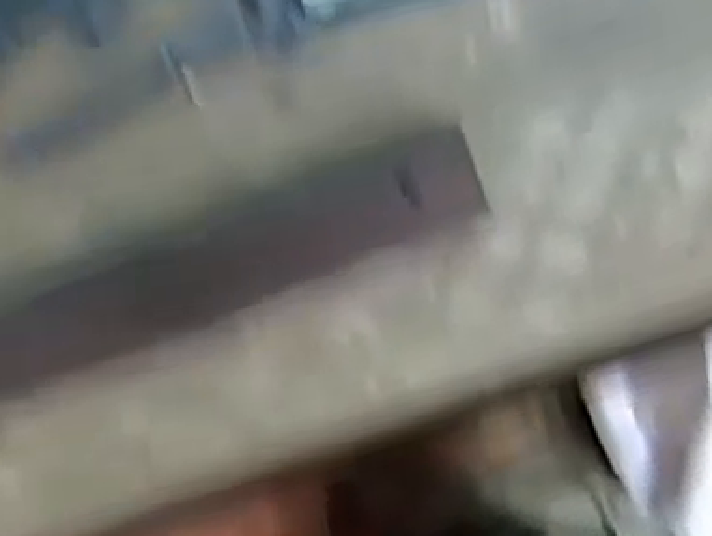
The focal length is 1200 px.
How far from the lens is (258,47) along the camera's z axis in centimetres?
41.6

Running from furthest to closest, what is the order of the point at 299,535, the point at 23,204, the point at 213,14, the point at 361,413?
the point at 299,535 → the point at 213,14 → the point at 23,204 → the point at 361,413

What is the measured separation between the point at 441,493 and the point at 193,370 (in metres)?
0.659

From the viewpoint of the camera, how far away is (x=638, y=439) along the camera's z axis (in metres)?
0.877

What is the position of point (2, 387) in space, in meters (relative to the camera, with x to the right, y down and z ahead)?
(-0.100, 0.034, 0.338)

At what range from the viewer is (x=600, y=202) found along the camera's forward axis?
39.0 cm

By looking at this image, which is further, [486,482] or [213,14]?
[486,482]

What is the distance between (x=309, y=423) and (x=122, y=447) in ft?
0.172

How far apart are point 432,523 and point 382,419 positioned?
65.8 cm

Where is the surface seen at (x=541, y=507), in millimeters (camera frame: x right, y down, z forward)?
(142, 184, 949)

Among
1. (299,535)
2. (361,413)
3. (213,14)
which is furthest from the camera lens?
(299,535)

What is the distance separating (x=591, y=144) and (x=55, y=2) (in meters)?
0.192

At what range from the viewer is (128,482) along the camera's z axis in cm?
33.0

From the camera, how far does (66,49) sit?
16.18 inches

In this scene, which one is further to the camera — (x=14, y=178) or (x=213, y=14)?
(x=213, y=14)

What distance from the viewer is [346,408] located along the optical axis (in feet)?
1.127

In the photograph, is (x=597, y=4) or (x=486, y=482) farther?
(x=486, y=482)

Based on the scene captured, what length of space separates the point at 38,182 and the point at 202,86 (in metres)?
0.065

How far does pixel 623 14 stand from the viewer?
44.0 cm

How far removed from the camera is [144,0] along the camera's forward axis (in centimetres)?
42.4

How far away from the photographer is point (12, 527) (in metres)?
0.323

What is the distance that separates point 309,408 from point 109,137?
12.0 cm

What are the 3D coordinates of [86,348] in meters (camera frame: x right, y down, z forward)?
(-0.079, 0.024, 0.349)
